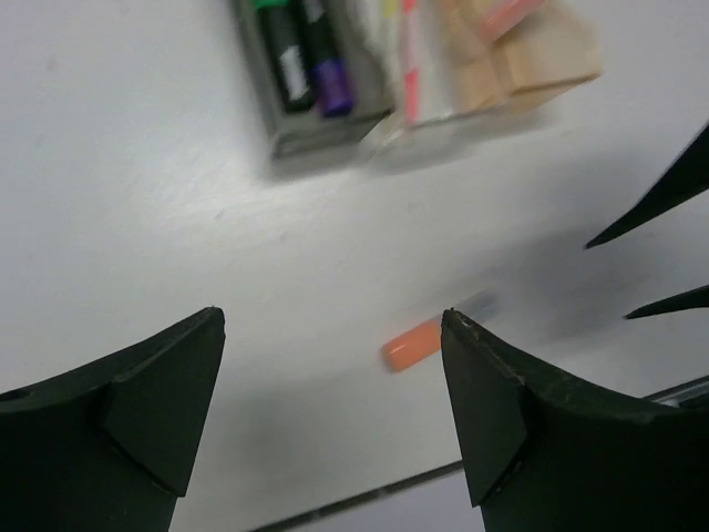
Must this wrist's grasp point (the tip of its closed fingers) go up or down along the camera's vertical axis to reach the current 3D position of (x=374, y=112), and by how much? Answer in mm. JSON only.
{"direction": "up", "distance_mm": 125}

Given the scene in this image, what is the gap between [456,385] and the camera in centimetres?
12.7

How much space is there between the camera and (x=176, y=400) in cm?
11.0

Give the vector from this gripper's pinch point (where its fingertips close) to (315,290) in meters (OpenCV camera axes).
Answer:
(-0.018, -0.001, 0.179)

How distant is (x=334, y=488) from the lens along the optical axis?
0.33 meters

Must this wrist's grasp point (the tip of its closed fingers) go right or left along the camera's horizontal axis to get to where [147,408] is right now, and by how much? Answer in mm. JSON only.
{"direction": "left", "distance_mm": 38}

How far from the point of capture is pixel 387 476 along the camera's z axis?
338 mm

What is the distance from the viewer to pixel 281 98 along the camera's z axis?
11.79 inches

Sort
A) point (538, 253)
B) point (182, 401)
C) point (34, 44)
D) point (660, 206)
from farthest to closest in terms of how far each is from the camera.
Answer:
point (538, 253) > point (34, 44) > point (660, 206) > point (182, 401)

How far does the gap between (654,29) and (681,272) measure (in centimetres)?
23.3

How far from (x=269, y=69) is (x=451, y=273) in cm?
20.6

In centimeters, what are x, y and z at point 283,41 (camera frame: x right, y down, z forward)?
(-4.4, -15.8, 29.8)

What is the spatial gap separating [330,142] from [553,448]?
292 mm

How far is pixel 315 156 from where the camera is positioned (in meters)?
0.33

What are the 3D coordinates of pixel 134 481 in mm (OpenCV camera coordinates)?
(-44, 44, 89)

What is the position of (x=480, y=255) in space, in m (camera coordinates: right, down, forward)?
(0.111, -0.012, 0.361)

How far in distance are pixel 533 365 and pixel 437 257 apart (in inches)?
10.31

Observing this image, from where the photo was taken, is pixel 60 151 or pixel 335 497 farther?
pixel 335 497

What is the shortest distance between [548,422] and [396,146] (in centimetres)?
30.4

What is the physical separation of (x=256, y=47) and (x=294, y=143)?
0.231 feet

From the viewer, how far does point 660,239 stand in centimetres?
40.6

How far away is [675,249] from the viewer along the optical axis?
1.344 feet

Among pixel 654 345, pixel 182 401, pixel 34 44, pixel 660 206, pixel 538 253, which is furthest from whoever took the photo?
pixel 654 345

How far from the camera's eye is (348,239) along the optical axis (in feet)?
1.10

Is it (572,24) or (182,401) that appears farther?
(572,24)

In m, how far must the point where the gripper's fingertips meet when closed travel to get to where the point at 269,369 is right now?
0.19

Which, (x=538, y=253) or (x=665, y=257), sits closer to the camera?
(x=538, y=253)
